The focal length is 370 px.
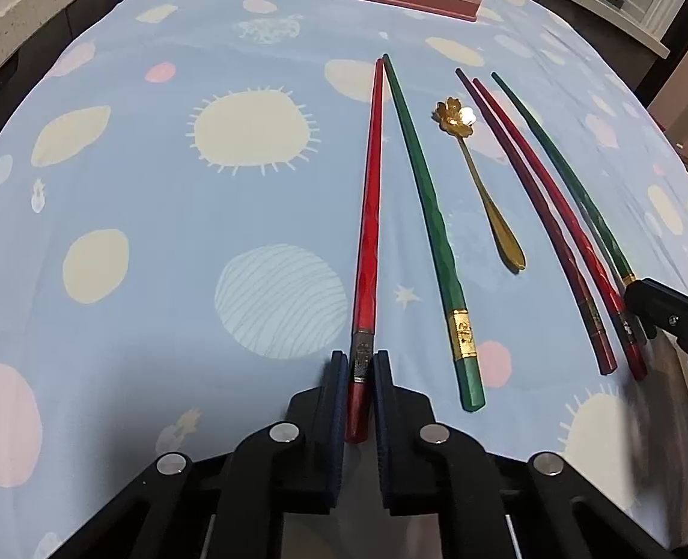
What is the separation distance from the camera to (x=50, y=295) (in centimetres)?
11.4

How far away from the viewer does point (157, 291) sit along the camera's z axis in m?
0.13

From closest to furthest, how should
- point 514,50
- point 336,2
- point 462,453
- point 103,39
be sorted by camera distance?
point 462,453
point 103,39
point 336,2
point 514,50

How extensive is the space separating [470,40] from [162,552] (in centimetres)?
40.0

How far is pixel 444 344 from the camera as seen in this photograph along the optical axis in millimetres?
137

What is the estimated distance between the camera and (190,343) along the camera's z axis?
0.12 metres

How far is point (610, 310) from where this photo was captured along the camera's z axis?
0.520 feet

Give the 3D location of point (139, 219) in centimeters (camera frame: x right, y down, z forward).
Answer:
(-8.7, -2.5, 13.8)

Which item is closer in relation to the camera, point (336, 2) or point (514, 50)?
point (336, 2)

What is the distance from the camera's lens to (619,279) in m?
0.17

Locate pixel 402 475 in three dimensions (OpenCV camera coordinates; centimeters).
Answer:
(1.2, 4.2, 7.1)

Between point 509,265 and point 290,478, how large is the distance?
136mm

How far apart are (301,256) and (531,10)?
1.968 ft

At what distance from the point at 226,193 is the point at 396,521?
144 mm

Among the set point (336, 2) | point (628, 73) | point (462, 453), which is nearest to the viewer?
point (462, 453)

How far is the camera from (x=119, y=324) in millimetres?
117

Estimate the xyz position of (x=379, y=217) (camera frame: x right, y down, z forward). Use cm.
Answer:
(1.5, -2.7, 16.0)

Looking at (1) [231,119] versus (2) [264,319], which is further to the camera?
(1) [231,119]

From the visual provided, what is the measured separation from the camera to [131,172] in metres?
0.15

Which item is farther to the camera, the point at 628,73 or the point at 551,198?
the point at 628,73

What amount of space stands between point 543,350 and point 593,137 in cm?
22.5

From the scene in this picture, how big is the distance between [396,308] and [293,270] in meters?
0.04

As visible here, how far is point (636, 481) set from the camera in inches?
4.56
